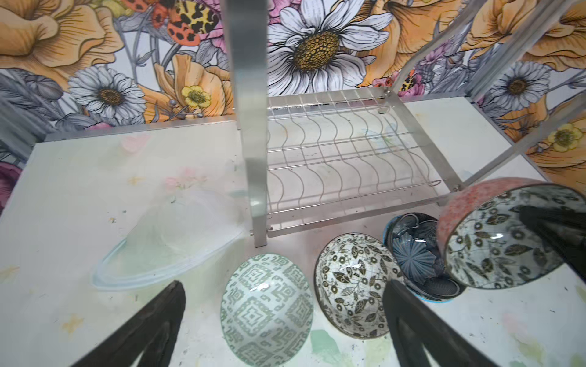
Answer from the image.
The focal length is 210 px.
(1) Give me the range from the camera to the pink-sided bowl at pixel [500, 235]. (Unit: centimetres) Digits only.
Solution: 22.3
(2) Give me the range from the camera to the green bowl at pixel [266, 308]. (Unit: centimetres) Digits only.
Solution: 30.5
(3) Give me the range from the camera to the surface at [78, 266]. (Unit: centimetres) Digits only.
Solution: 31.8
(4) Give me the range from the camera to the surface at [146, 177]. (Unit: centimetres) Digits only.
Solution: 40.7
